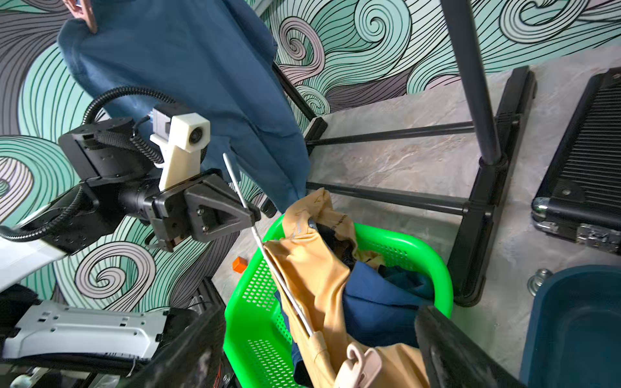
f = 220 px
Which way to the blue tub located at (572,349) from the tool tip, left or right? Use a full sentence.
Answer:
With respect to the fingers, the blue tub located at (572,349) is located on the right.
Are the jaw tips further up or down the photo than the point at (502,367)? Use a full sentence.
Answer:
The jaw tips are further up in the photo.
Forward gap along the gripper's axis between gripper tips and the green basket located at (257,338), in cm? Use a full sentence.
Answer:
Measured along the approach axis, the fingertips are short of the green basket located at (257,338) by 20 cm.
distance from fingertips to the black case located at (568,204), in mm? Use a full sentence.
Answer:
Measured from the fingertips, the black case located at (568,204) is 294 mm away.
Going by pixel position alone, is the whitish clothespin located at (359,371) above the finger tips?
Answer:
No.
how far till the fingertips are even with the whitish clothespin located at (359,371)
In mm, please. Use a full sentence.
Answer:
Only counting the approach direction, the whitish clothespin located at (359,371) is forward of the fingertip plane by 31 mm.
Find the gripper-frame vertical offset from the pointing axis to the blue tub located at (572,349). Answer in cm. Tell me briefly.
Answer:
It's 13 cm down in the gripper's frame.
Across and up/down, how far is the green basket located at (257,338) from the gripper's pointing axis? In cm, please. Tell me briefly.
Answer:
The gripper should go 12 cm left and 34 cm down.
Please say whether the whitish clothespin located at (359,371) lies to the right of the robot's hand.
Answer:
Yes.
